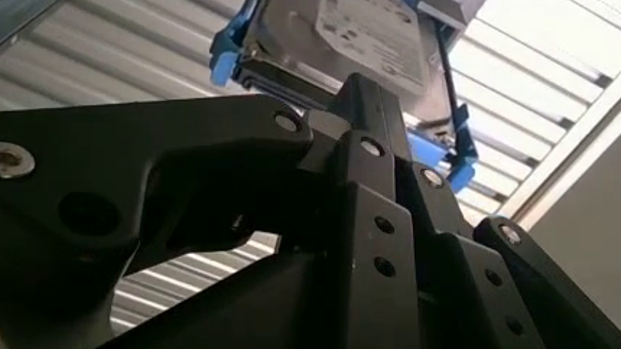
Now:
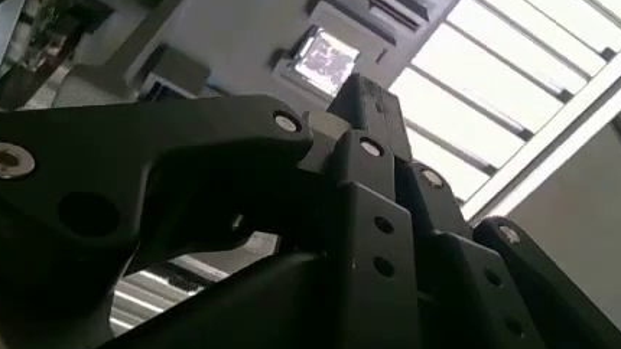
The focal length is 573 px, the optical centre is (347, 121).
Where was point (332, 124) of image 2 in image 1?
moved
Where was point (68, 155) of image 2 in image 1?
on the gripper
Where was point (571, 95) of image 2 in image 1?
out of view
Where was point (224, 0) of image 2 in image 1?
out of view
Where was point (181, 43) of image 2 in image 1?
out of view
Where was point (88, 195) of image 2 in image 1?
on the gripper
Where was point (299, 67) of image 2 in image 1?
out of view
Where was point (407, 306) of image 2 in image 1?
on the gripper
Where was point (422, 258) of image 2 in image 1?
on the gripper
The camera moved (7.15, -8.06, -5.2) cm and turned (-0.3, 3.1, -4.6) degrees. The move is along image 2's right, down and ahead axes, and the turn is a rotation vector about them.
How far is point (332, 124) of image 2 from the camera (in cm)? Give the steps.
Match in image 1: it moved, so can't triangulate
Estimated depth: about 12.9 cm
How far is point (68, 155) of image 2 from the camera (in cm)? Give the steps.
Match in image 1: it moves with the camera, so can't triangulate
Estimated depth: about 7.6 cm
